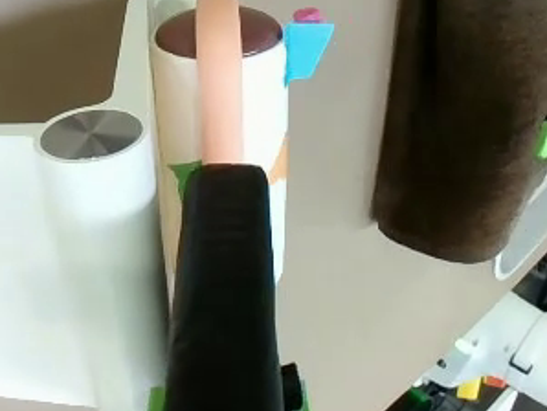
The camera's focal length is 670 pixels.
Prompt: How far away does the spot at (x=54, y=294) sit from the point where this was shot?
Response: ~17 cm

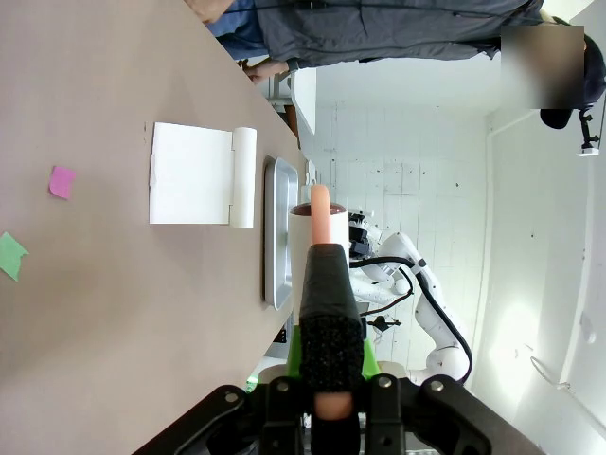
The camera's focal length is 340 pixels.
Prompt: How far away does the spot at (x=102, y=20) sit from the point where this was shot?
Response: ~21 cm

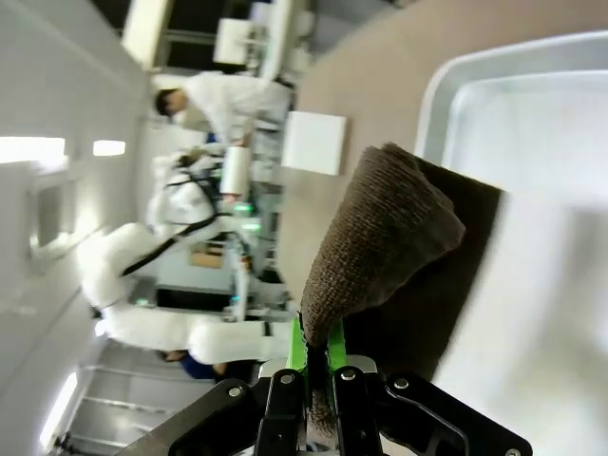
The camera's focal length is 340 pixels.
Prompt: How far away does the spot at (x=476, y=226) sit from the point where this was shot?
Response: ~14 cm

